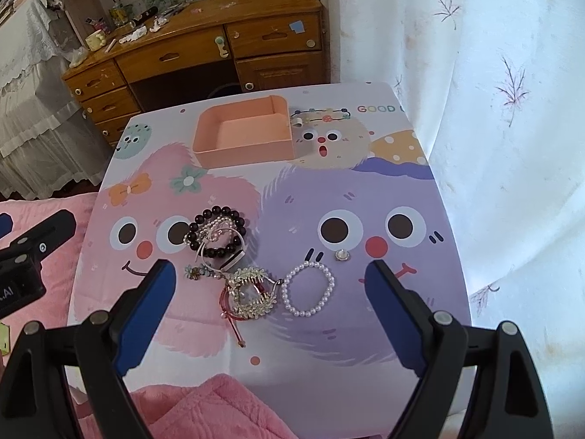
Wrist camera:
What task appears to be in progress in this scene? Tidying up jewellery
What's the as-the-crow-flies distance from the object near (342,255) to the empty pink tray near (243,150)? Measured point to point, the object near (342,255) and the empty pink tray near (243,150) are 23.3 centimetres apart.
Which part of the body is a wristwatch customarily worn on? The wrist
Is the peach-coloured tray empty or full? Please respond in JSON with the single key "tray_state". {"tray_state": "empty"}
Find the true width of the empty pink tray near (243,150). The empty pink tray near (243,150) is roughly 19.0 centimetres across.
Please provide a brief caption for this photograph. Bracelets on a cartoon-patterned tabletop
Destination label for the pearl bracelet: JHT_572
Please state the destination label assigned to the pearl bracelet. JHT_572
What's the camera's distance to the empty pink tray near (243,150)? The distance from the camera to the empty pink tray near (243,150) is 44.4 centimetres.
